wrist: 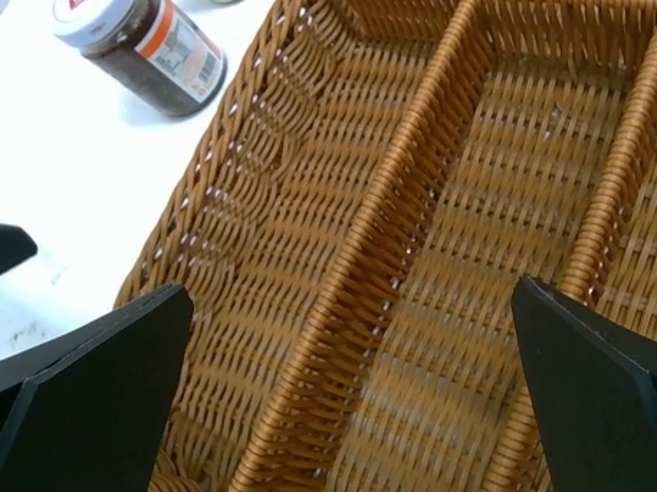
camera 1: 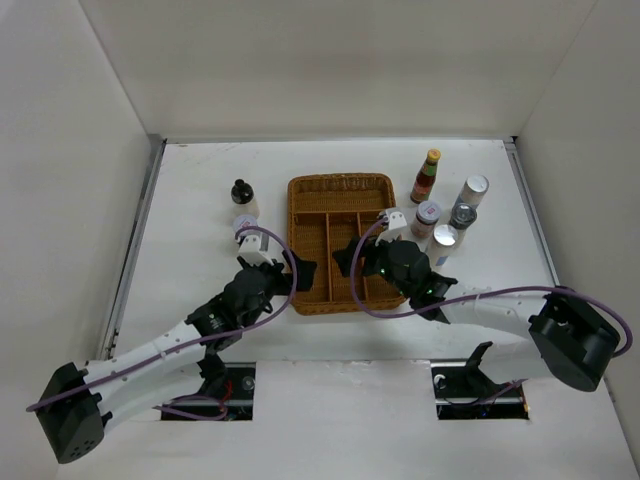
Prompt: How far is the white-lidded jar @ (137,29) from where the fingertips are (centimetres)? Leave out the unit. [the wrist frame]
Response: 25.4

